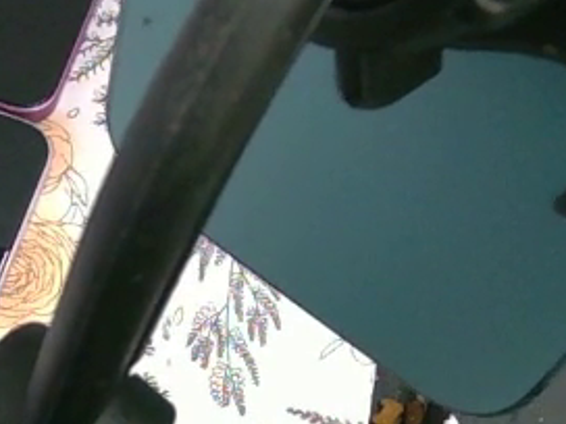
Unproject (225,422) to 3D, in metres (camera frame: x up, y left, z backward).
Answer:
(-0.057, 0.015, -0.240)

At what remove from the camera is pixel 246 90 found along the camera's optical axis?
0.222ft

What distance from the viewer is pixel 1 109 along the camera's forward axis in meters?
0.27

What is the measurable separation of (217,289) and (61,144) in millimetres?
66

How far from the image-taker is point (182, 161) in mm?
68

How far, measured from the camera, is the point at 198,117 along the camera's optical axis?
6.7 cm

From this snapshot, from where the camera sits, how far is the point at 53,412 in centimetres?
7.9

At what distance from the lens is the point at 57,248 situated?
0.828 ft

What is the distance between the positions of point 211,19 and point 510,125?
3.7 cm

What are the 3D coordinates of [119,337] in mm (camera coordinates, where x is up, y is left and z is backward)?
(-11, 14, -74)

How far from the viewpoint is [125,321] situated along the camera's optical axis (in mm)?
73

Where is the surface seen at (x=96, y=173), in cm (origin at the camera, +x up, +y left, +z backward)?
(1.2, 5.7, -27.0)

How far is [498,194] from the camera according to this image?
0.313 feet

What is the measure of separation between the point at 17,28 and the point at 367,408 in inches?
6.27

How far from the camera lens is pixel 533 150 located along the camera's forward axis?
9.2 centimetres
